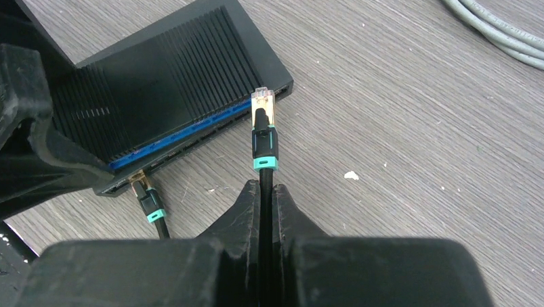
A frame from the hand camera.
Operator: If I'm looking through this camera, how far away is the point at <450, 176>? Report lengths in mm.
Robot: 216
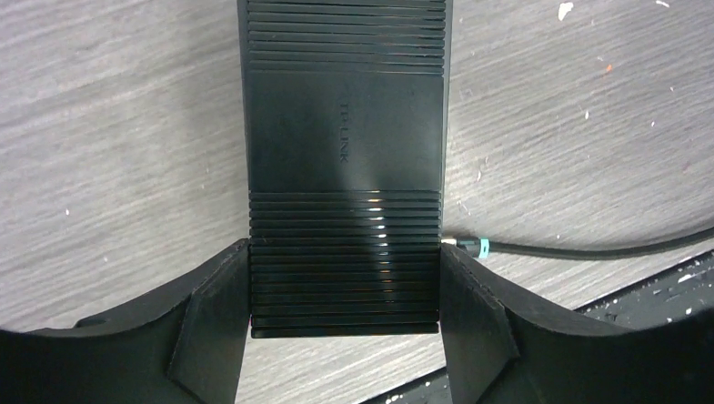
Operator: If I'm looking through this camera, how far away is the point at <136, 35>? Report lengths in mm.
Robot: 183
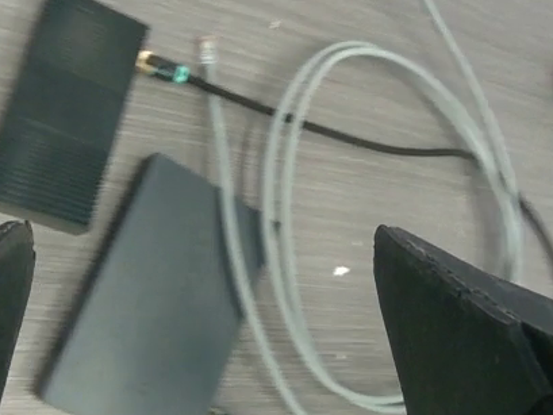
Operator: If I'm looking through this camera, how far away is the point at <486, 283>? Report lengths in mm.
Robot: 108
